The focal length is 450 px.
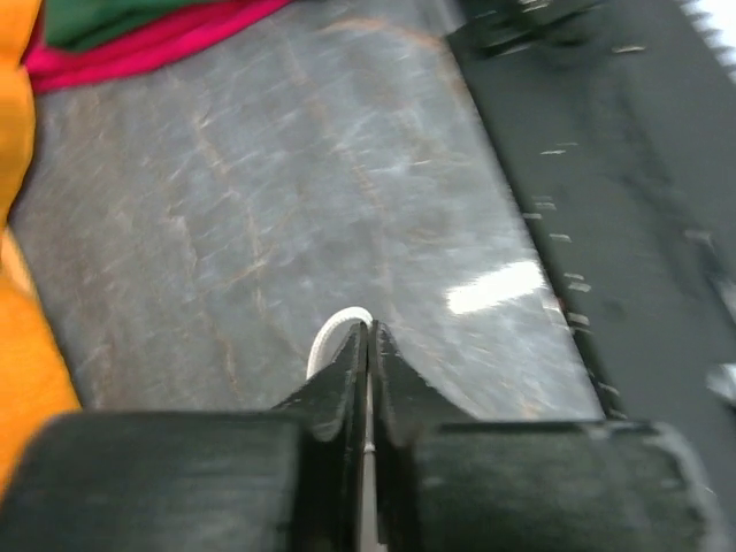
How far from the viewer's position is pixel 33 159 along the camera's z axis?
1.010ft

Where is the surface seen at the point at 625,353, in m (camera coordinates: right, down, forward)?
(0.109, 0.033, 0.195)

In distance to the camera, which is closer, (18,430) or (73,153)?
(18,430)

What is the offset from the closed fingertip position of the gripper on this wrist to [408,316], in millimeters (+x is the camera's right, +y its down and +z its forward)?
(18, 1, 73)

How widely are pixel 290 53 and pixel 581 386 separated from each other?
0.25 meters

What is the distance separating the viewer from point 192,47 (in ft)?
0.95

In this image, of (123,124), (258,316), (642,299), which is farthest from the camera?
(123,124)

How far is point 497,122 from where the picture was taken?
23.2cm

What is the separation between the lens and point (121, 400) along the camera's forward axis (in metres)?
0.25

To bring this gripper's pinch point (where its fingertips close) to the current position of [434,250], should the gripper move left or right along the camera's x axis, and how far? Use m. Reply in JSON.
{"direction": "right", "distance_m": 0.031}

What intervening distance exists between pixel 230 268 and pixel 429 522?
23.8 cm

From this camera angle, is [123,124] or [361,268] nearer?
[361,268]

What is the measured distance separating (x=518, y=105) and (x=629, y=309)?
0.12 meters

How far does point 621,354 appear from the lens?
0.20 metres

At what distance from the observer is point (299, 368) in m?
0.23

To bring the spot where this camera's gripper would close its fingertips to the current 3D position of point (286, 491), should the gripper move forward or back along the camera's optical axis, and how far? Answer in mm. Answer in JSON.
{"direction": "back", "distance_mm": 114}

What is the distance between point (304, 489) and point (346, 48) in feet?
0.90

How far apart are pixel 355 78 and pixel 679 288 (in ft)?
0.65

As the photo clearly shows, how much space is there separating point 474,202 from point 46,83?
0.31m

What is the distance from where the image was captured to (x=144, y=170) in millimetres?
282

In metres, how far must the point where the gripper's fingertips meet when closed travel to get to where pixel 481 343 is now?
0.08

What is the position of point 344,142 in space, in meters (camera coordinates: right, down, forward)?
(-0.017, -0.076, 0.253)

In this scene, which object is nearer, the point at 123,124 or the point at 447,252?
the point at 447,252

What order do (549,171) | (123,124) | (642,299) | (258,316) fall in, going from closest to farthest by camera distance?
1. (642,299)
2. (549,171)
3. (258,316)
4. (123,124)

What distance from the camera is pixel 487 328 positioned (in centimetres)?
21.2

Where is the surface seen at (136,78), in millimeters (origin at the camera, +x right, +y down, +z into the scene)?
(-161, -135, 302)

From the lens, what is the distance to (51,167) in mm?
302
